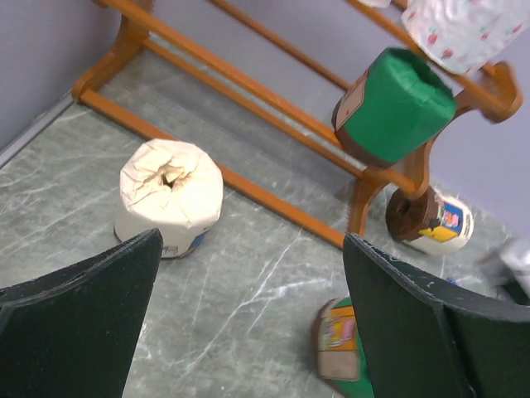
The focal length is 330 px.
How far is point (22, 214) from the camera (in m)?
0.375
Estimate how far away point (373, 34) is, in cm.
57.5
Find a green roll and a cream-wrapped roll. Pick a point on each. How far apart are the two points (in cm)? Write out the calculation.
Green roll: at (400, 104), depth ≈ 35.7 cm
Cream-wrapped roll: at (170, 180), depth ≈ 36.8 cm
Difference across the image ≈ 27.1 cm
Depth difference = 36.8 - 35.7 = 1.1 cm
Total distance = sqrt(difference across the image^2 + depth difference^2) = sqrt(27.1^2 + 1.1^2) = 27.1 cm
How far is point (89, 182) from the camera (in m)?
0.426
